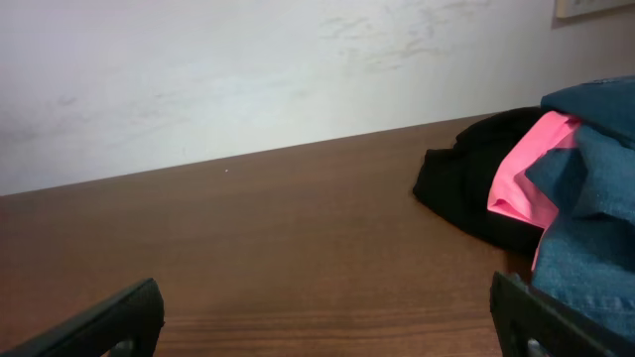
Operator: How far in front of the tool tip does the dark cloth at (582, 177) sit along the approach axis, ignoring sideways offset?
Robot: about 0.164 meters
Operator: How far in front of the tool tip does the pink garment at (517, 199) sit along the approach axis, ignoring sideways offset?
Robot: about 0.189 meters
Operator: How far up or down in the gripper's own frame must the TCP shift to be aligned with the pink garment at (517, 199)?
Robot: down by 0.070 meters
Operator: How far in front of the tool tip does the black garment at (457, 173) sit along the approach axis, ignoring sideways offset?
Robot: about 0.272 meters
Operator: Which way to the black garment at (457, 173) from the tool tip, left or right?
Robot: right
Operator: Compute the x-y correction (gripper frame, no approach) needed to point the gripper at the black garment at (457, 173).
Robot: right by 0.165 meters, down by 0.080 meters
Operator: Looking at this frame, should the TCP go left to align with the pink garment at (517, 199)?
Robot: no
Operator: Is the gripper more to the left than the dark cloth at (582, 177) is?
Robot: yes
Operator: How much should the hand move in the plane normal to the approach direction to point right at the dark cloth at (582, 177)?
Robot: right by 0.216 meters, down by 0.035 meters
